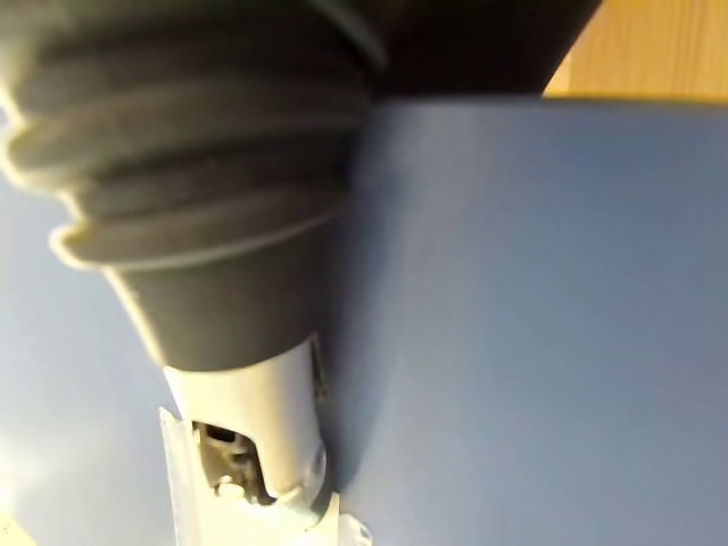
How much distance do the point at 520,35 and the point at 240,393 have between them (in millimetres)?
96

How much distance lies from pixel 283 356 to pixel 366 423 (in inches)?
1.20

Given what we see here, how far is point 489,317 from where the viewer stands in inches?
2.44

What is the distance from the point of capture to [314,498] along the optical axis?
0.299 ft

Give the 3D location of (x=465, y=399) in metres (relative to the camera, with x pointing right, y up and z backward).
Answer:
(0.023, -0.023, -0.068)

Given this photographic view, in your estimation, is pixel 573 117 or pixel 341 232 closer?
pixel 573 117

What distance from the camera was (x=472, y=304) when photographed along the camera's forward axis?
2.46 inches

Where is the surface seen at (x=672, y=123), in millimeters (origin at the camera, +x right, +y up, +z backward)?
(41, 21, -43)

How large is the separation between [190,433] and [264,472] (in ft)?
0.083

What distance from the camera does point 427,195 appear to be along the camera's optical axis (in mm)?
60

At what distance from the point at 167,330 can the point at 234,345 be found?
0.014 metres

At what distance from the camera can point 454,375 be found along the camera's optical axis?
0.224ft

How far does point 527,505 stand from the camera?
0.068 metres

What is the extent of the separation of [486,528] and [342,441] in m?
0.039

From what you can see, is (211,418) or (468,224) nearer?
(468,224)

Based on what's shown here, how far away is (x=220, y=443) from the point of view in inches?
3.36

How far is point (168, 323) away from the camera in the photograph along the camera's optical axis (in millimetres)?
67

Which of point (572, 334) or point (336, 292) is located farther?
point (336, 292)

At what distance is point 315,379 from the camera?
0.086 meters

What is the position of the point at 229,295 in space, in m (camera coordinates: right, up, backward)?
(-0.022, -0.002, -0.061)

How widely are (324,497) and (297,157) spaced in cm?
9.2
